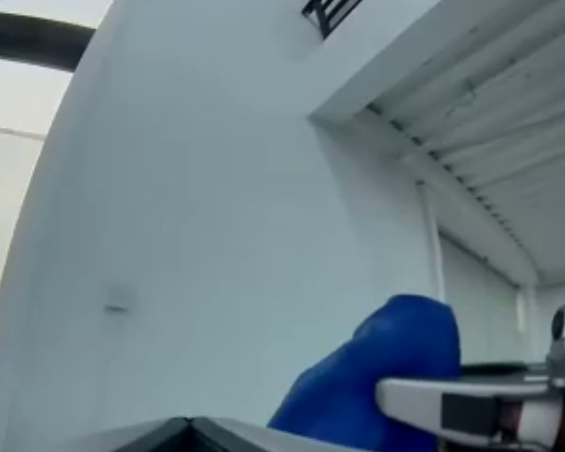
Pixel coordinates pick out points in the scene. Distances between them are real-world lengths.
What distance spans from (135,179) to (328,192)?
3.095 feet

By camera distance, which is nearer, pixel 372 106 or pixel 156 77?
pixel 156 77

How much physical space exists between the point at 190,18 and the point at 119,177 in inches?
45.76

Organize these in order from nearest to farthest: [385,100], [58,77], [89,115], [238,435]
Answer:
1. [238,435]
2. [89,115]
3. [58,77]
4. [385,100]

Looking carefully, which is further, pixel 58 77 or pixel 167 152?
pixel 58 77

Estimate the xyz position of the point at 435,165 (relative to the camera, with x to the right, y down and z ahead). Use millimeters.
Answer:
(1198, -476, 2299)

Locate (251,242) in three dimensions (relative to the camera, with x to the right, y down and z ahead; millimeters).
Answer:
(-116, 62, 1124)

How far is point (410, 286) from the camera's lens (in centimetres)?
172.6

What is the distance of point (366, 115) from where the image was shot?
6.101 feet

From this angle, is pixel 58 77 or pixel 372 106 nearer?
pixel 58 77

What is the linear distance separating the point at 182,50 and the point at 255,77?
1.339ft

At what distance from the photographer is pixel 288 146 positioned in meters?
1.456

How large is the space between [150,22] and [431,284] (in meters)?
2.238

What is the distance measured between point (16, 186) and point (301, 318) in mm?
1348

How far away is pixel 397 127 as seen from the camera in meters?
2.057

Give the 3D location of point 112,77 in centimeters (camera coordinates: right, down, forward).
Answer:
(-65.2, -65.0, 100.5)

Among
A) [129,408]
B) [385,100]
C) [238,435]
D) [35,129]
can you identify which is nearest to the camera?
[238,435]

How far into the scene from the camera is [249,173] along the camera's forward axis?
48.93 inches

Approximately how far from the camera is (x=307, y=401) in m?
0.170

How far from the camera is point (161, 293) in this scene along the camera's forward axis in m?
0.842

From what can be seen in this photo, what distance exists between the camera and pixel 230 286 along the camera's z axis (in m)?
1.004

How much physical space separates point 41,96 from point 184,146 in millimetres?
919

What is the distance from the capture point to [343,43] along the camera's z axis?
1.478 m
